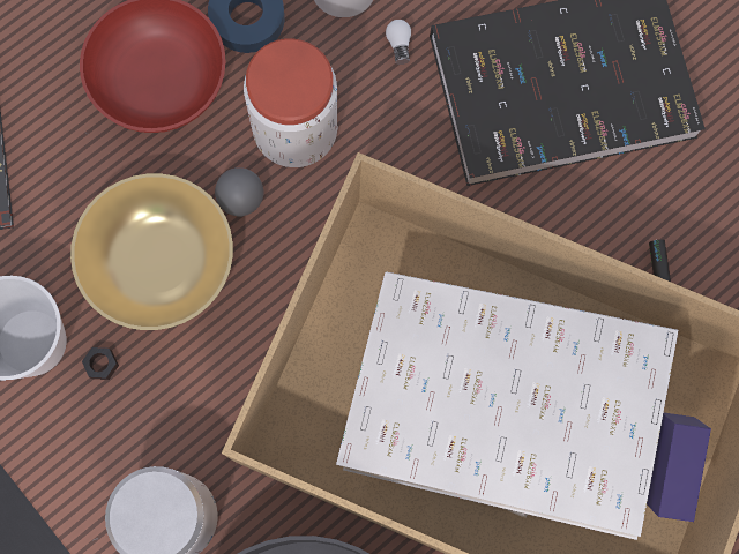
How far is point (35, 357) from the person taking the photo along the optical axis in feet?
3.263

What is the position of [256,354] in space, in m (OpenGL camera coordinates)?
(-0.098, -0.068, -1.004)

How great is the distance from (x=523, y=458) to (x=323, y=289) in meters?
0.246

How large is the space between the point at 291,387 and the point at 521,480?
0.751 ft

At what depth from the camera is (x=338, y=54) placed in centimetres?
106.6

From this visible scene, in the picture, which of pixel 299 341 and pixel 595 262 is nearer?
pixel 595 262

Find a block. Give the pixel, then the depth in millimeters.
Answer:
(678,466), 866 millimeters

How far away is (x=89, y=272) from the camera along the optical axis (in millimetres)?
989

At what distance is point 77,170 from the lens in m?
1.036

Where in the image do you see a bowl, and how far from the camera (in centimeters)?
(151, 252), 101.7 centimeters

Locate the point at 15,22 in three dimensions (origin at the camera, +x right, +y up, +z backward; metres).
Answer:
(-0.328, 0.236, -1.065)

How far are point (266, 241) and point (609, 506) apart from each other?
1.241ft

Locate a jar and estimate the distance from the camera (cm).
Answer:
(291, 102), 92.6 cm

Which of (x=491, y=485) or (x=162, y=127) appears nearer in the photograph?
(x=491, y=485)

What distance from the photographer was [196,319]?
1.009 metres

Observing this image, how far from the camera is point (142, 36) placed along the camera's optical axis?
3.466 ft

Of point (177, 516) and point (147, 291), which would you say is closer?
point (177, 516)

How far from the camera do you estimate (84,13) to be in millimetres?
1069

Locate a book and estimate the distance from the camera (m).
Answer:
(510,403), 0.889 m

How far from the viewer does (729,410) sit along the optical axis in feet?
3.276

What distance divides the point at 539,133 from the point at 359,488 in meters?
0.352
